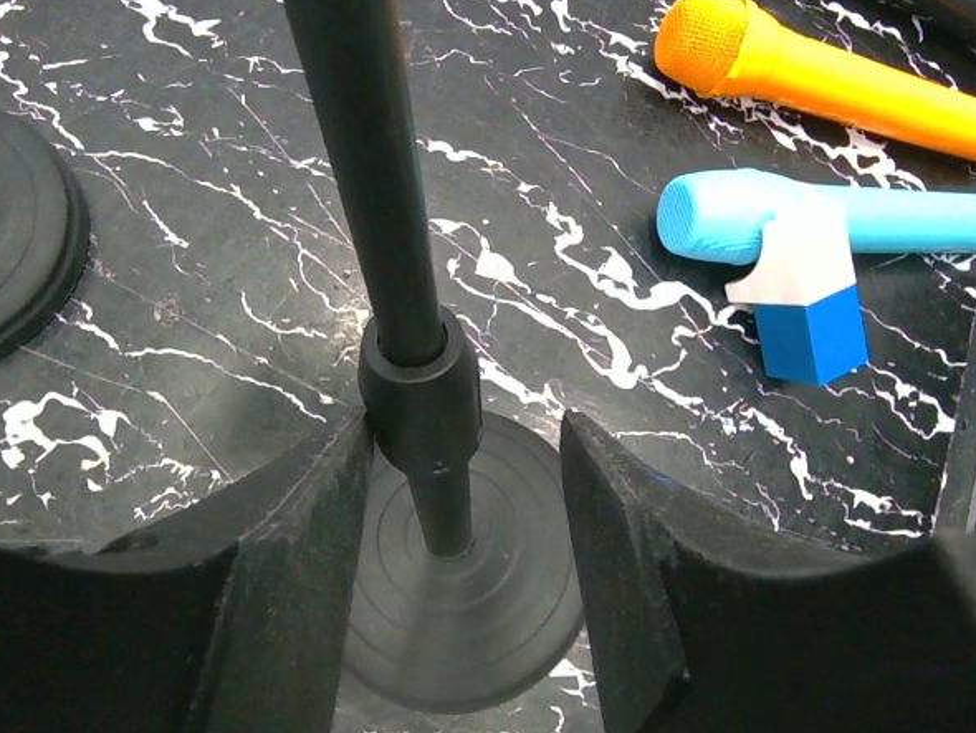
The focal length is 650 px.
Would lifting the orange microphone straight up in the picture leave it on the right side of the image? yes
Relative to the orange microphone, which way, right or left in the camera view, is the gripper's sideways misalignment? left
